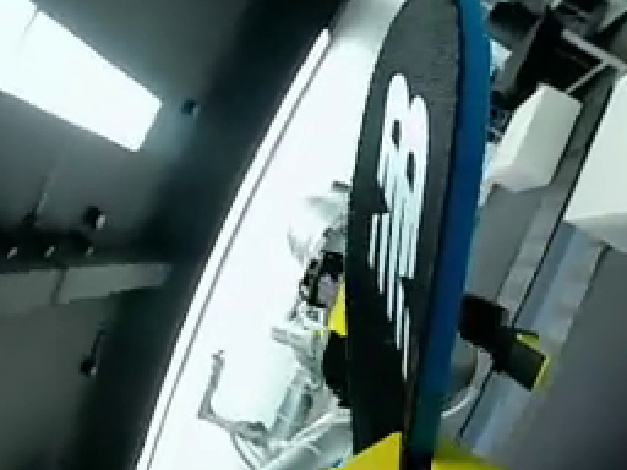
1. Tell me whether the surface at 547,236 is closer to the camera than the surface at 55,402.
Yes.
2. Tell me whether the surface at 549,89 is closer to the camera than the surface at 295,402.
Yes.
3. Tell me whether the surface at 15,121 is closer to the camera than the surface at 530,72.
Yes.
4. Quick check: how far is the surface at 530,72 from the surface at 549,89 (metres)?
About 2.01 m.
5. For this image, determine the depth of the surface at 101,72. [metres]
About 1.94 m.
